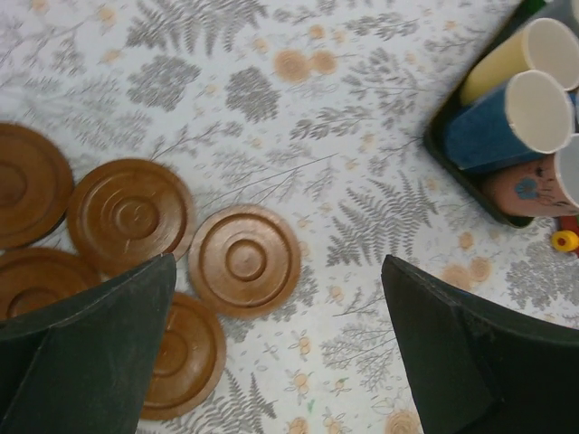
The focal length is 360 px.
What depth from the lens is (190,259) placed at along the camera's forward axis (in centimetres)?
32.5

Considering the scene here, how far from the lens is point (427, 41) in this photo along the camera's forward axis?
0.45 meters

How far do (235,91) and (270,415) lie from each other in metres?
0.33

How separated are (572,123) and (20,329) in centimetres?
44.4

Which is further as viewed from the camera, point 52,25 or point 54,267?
point 52,25

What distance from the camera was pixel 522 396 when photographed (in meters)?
0.06

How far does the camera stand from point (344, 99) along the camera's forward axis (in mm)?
406

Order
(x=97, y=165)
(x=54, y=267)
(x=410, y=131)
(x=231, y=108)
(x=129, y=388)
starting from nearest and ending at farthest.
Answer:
1. (x=129, y=388)
2. (x=54, y=267)
3. (x=97, y=165)
4. (x=231, y=108)
5. (x=410, y=131)

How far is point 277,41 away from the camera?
1.291 feet

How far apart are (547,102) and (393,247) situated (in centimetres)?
20.3

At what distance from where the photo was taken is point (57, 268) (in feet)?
0.97

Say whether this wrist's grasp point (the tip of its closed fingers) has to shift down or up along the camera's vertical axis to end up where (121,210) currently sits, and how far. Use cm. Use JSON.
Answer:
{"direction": "up", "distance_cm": 2.7}

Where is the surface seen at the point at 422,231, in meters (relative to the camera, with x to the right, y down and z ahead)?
(0.162, 0.012, 0.411)

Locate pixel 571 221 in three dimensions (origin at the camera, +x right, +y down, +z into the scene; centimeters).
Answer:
(37.2, 0.1, 45.1)

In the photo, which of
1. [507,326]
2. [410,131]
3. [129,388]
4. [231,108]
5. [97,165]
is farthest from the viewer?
[410,131]

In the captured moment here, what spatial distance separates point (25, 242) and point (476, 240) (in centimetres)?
47.1

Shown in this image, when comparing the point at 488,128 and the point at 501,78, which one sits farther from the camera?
the point at 501,78

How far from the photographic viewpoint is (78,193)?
30.4cm

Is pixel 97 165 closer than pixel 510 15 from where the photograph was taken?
Yes

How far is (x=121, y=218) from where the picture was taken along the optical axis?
0.32m

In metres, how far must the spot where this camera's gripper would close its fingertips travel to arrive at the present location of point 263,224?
0.20

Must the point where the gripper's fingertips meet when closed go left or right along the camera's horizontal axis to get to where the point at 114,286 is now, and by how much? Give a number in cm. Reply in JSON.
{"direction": "left", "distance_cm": 4.8}

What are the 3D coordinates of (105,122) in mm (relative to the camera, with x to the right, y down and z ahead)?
(-166, -92, 331)

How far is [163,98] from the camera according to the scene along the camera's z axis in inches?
13.75

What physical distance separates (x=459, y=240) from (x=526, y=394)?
39.8 centimetres

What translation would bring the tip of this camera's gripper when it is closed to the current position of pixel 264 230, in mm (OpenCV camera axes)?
(-16, -8, 201)

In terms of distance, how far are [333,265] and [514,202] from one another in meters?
0.22
